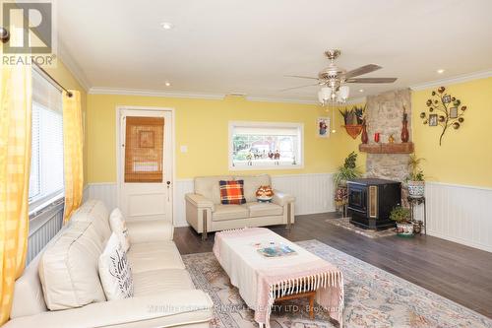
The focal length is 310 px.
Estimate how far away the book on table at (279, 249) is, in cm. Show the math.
Edges: (257, 250), (295, 250)
Physical size ≈ 35.6 cm
Apparent size = 295 − 257 = 38 px
Distance = focal length × physical size ÷ apparent size = 310 × 35.6 ÷ 38 = 290.4 cm
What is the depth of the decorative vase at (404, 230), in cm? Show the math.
Edges: (396, 229), (413, 229)
Physical size ≈ 27.3 cm
Apparent size = 413 − 396 = 17 px
Distance = focal length × physical size ÷ apparent size = 310 × 27.3 ÷ 17 = 497.8 cm
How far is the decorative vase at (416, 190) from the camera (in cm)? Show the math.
Edges: (407, 189), (424, 189)
Physical size ≈ 28.3 cm
Apparent size = 424 − 407 = 17 px
Distance = focal length × physical size ÷ apparent size = 310 × 28.3 ÷ 17 = 516.1 cm
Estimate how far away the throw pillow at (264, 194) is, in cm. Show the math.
Edges: (255, 193), (274, 193)
Physical size ≈ 32.8 cm
Apparent size = 274 − 255 = 19 px
Distance = focal length × physical size ÷ apparent size = 310 × 32.8 ÷ 19 = 535.2 cm
